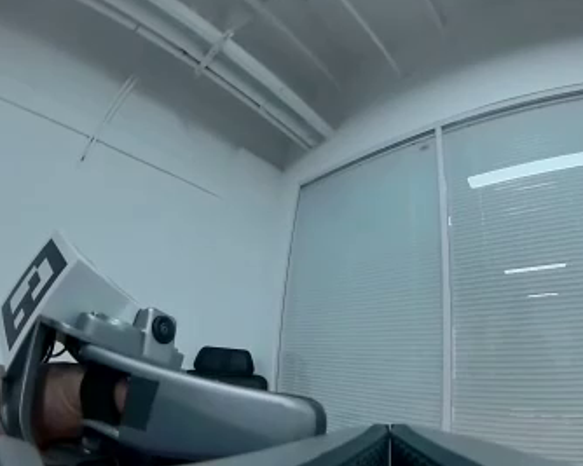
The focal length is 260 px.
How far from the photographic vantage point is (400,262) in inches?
45.11

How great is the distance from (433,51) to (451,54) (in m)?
0.18

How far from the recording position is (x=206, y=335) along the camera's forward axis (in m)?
1.60

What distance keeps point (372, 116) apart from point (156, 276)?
169.0 cm

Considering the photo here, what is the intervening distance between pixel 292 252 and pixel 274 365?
29.44 inches

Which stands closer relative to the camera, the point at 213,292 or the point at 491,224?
the point at 491,224

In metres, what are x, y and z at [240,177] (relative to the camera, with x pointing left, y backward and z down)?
(0.391, -2.109, -0.419)

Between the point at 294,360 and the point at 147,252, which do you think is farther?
the point at 147,252

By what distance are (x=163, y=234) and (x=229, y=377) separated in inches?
36.77

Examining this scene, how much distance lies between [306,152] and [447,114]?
1.18m

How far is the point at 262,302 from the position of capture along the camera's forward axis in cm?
188.1

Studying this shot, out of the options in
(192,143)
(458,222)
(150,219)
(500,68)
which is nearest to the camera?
(458,222)

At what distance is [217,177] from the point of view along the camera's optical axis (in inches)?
78.77

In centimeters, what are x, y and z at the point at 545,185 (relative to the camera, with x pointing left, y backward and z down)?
(-97.3, -74.6, -25.5)

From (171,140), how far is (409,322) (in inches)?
73.79

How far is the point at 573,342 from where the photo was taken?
47.1cm

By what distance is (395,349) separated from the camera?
99.3 cm

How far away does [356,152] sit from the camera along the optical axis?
66.67 inches

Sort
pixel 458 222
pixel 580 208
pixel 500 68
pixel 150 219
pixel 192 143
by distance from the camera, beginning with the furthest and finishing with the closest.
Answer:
1. pixel 192 143
2. pixel 150 219
3. pixel 500 68
4. pixel 458 222
5. pixel 580 208

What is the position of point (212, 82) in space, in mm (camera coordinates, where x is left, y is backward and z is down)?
(693, -2196, -1216)

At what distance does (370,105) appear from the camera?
183.0 centimetres

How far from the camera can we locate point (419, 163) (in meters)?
1.29

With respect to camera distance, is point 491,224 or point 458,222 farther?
point 458,222
